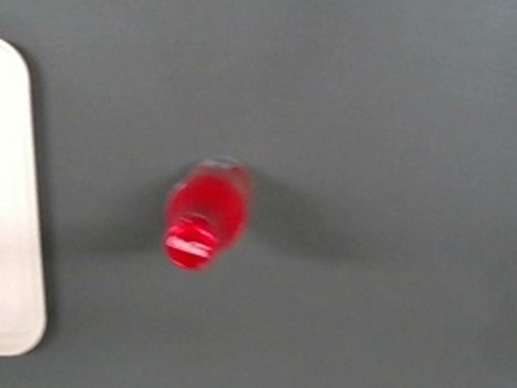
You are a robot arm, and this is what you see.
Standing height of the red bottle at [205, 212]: 0.174 m
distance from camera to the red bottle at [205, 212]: 0.394 m
